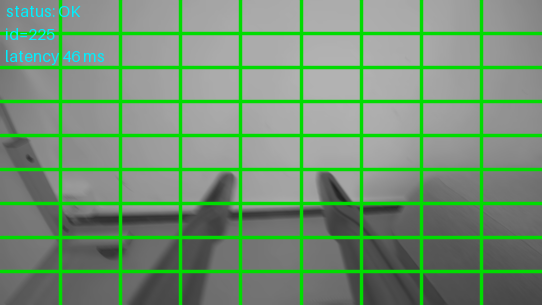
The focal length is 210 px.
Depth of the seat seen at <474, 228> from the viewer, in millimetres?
423
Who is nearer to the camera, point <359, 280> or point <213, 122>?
point <359, 280>
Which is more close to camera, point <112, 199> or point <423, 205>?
point <423, 205>
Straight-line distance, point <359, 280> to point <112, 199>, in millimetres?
852
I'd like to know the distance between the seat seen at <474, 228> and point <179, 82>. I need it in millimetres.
780
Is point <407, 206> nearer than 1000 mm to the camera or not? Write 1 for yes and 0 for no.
1
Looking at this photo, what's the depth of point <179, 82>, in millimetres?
553
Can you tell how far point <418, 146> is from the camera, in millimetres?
760
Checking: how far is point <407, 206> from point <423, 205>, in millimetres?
58
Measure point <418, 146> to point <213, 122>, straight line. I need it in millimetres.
738
